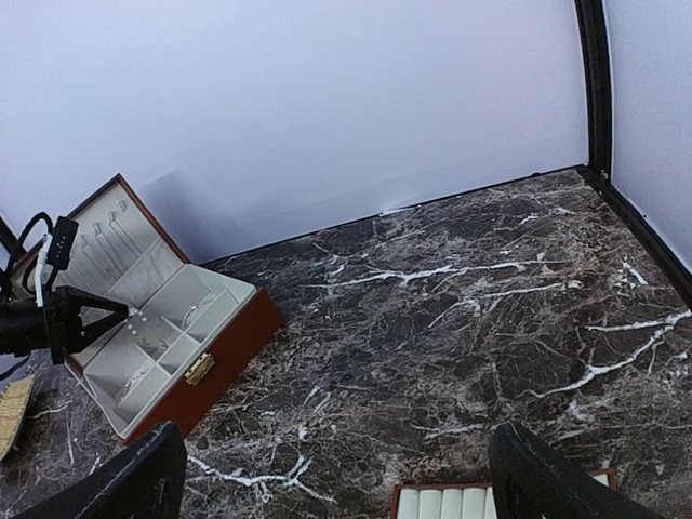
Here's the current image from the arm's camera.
the spot at pixel x=176, y=197 range from camera: 58.4 cm
nearest pick (the spot at pixel x=298, y=227, the spot at pixel x=252, y=20): the spot at pixel x=252, y=20
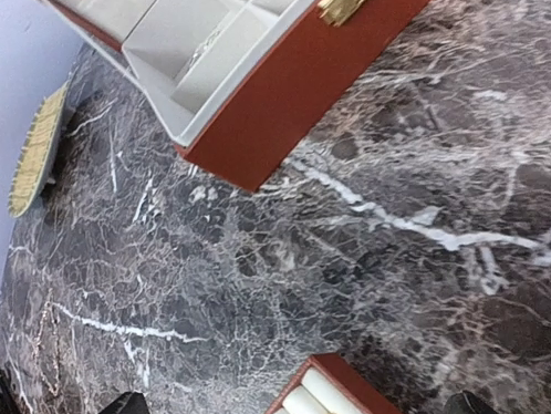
the spot at pixel x=524, y=192 range from camera: 13.7 cm
nearest pick (the spot at pixel x=196, y=400, the spot at pixel x=360, y=365): the spot at pixel x=360, y=365
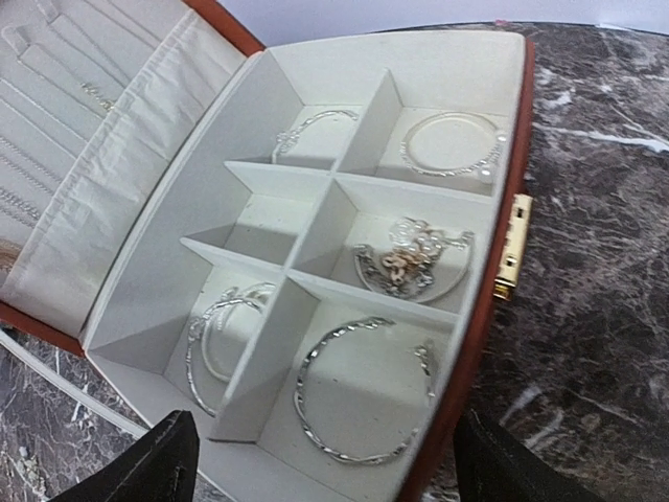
the spot at pixel x=155, y=17 range from camera: 20.8 cm
nearest pick (the spot at pixel x=608, y=180, the spot at pixel x=161, y=58): the spot at pixel x=608, y=180
